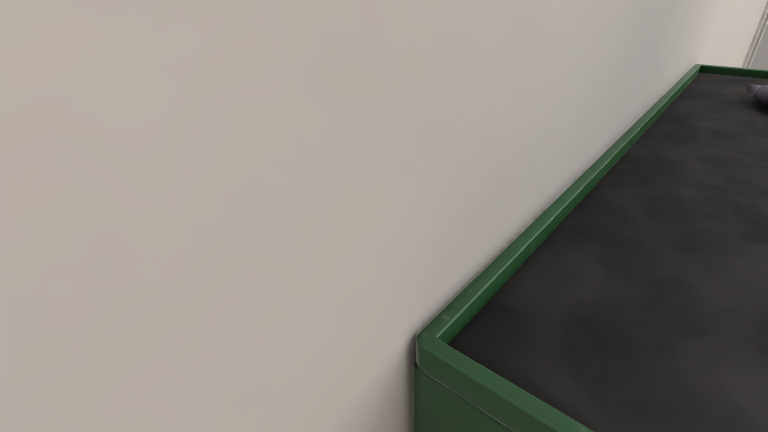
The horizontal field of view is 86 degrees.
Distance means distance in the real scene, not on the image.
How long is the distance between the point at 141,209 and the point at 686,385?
201 mm

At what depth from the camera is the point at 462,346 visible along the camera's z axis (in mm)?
186

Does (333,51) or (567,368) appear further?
(567,368)

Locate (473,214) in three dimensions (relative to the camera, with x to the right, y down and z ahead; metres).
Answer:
(0.042, -0.001, 0.191)

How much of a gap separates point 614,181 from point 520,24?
0.660ft

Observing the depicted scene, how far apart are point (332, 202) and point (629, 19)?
0.280 metres

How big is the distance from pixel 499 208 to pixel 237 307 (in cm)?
14.9

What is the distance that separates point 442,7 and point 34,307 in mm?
124

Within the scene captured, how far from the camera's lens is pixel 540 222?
0.832 ft

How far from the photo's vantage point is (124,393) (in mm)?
87

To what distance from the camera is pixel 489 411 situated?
0.162 m

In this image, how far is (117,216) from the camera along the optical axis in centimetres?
7.5

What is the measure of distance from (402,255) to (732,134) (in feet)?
1.351

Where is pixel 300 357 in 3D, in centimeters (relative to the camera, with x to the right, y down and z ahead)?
(-2.6, 4.4, 12.8)

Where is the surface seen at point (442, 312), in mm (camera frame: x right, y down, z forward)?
(27, 45, 191)

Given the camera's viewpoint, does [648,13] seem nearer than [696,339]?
No

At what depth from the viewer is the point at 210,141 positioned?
0.274ft

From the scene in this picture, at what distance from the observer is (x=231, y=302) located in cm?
10.1

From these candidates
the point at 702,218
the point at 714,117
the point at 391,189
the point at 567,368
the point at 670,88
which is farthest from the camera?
the point at 670,88

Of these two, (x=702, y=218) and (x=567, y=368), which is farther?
(x=702, y=218)

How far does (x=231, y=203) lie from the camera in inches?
3.62

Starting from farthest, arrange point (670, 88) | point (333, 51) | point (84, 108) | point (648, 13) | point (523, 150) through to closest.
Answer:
point (670, 88)
point (648, 13)
point (523, 150)
point (333, 51)
point (84, 108)

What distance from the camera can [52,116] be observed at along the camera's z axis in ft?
0.207
